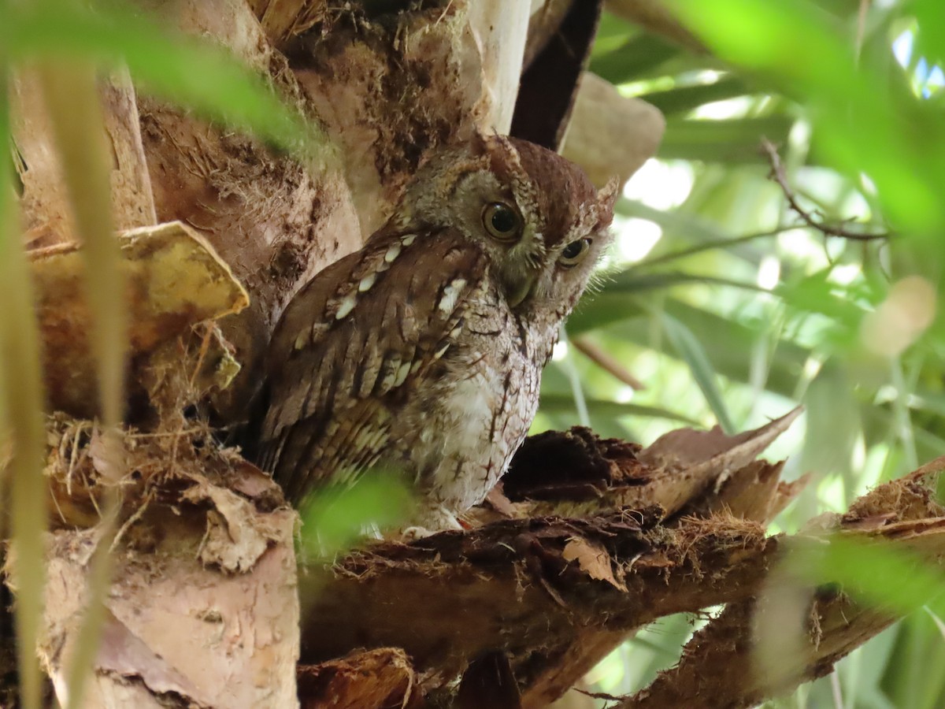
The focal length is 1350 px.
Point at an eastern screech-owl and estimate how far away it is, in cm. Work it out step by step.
Position in the image: (435, 329)
Opposite edges: (297, 499), (566, 161)
Span in the image = sqrt((566 - 297)^2 + (499 - 161)^2) = 432 px
True span: about 17.5 cm
Depth = focal length * true span / span in the image = 1350 * 17.5 / 432 = 54.7 cm
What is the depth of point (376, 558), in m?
0.44
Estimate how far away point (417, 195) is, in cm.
59.5
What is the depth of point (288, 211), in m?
0.54
